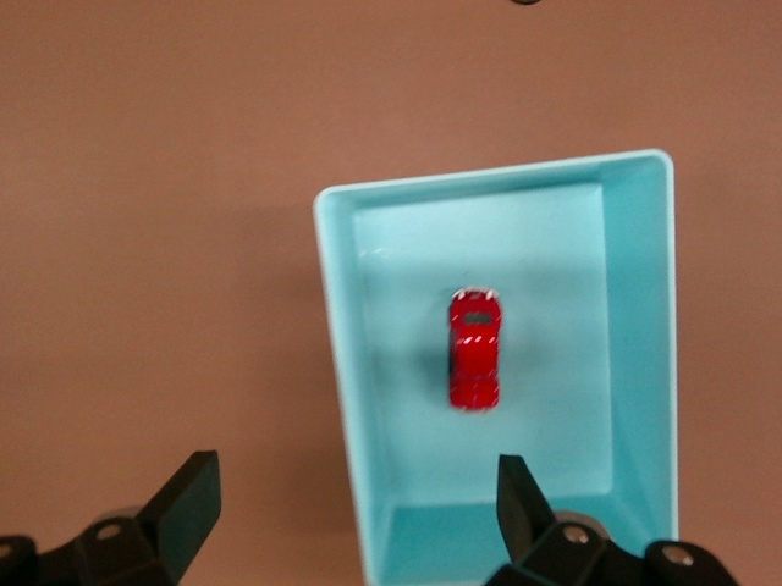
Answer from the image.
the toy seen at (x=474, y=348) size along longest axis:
4.2 inches
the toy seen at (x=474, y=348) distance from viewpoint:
15.8 inches
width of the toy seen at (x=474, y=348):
1.6 inches
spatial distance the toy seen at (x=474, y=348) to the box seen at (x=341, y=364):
4.7 inches
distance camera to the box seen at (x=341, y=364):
13.7 inches
